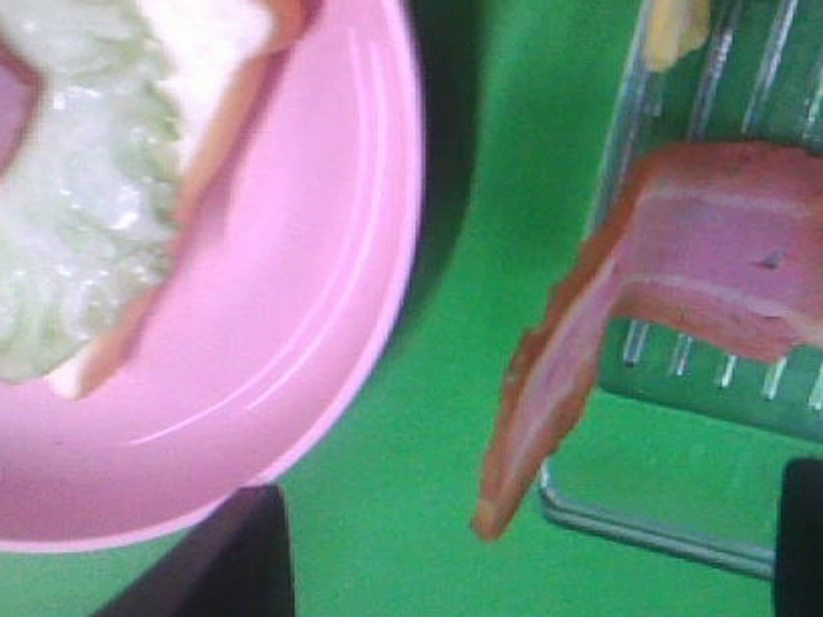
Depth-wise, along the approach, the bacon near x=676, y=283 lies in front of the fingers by 0.109 metres.
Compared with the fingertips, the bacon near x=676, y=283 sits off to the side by 0.039 metres to the right.
